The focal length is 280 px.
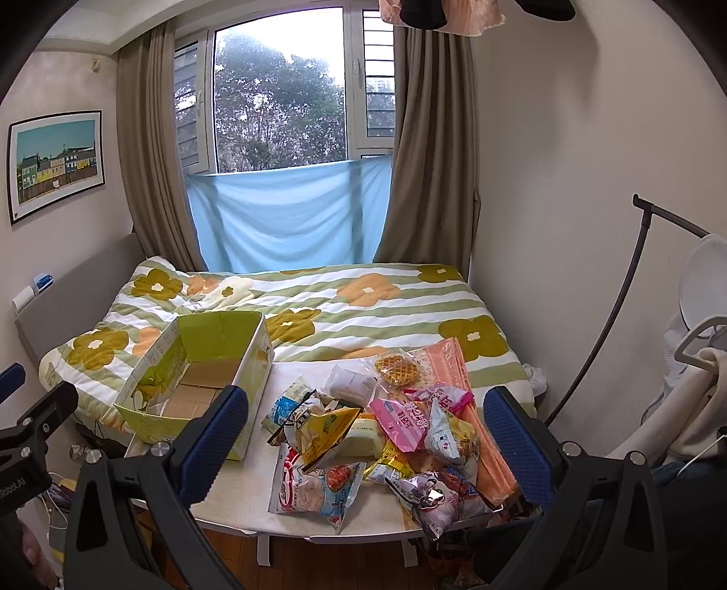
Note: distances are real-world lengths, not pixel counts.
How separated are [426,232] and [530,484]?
1.565m

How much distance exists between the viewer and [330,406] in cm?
50.7

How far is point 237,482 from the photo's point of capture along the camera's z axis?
35.7cm

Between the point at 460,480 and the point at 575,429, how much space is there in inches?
27.17

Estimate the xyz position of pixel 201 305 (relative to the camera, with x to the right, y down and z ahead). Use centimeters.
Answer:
(-79.4, -2.0, 120.4)

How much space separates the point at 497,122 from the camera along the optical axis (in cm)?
97.0

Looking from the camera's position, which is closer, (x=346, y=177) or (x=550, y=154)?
(x=550, y=154)

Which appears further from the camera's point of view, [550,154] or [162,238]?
[162,238]

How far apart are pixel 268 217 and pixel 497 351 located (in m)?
1.470

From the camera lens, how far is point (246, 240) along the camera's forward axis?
1659 millimetres

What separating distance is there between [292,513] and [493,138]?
1.517 m

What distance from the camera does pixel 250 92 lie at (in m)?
1.194

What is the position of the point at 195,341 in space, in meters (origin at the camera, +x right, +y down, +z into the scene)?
(-0.412, 0.079, 0.591)

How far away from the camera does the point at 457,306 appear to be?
1.126 meters

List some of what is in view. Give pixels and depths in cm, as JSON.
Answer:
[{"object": "waffle", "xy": [396, 370], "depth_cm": 55.0}, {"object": "yellow-green bag", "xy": [327, 429], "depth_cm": 34.5}, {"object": "silvery bag", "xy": [432, 495], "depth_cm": 27.4}, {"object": "blue cloth", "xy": [291, 217], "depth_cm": 161.6}, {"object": "orange mat", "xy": [450, 364], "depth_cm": 58.4}, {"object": "red-and-white bag", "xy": [314, 490], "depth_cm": 29.9}]

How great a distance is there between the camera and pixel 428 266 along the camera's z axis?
58.78 inches

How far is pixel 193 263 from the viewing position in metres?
1.578

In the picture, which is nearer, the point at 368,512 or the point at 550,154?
the point at 368,512
